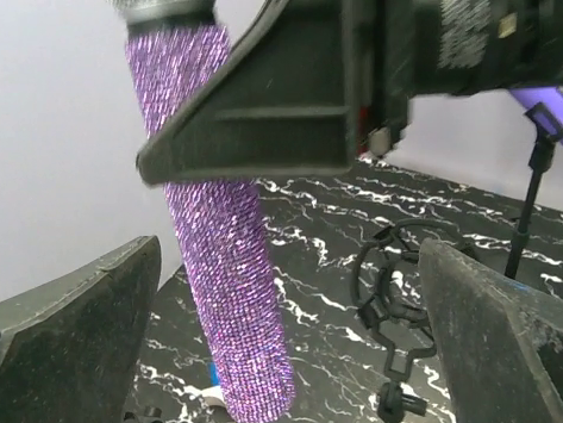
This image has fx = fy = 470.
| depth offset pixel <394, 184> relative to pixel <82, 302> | 32.6 inches. |
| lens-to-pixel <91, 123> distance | 25.3 inches. |
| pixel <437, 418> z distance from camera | 24.1 inches. |
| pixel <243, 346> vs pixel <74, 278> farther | Pixel <243, 346>. |
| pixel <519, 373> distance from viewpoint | 3.3 inches. |
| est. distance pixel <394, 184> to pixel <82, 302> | 34.4 inches. |
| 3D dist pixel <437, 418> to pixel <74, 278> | 24.4 inches. |
